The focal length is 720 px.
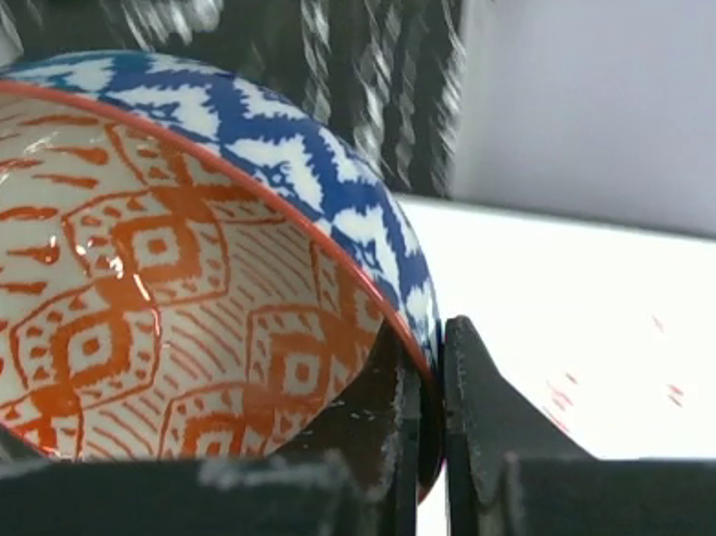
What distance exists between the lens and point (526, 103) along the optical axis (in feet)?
2.182

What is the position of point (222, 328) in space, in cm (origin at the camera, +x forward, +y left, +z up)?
(16.4, 2.9, -1.3)

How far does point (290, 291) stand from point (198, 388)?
1.31 inches

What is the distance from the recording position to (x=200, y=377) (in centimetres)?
16.7

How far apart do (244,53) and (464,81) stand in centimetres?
23.8

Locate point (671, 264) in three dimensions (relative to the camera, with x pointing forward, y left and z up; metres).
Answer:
(0.509, -0.232, 0.002)

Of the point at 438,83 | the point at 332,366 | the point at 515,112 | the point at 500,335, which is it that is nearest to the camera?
the point at 332,366

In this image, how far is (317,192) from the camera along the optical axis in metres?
0.101

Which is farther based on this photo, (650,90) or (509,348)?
(650,90)

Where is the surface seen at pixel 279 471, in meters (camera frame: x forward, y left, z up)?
(0.035, 0.004, -0.010)

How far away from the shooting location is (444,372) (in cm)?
10.9

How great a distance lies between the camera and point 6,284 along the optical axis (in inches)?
6.19

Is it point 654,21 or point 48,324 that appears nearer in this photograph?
point 48,324

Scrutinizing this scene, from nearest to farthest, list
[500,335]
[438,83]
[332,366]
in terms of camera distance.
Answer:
1. [332,366]
2. [500,335]
3. [438,83]

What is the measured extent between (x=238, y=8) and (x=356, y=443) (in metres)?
0.394

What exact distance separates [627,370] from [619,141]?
211 mm

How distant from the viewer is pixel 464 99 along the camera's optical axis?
23.91 inches

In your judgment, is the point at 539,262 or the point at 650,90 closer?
the point at 539,262

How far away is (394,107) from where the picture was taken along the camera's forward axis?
1.764ft

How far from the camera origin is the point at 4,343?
16.1 centimetres

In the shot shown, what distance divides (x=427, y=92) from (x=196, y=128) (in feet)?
1.613

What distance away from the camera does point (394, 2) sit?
53.4cm

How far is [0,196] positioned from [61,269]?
0.066 ft
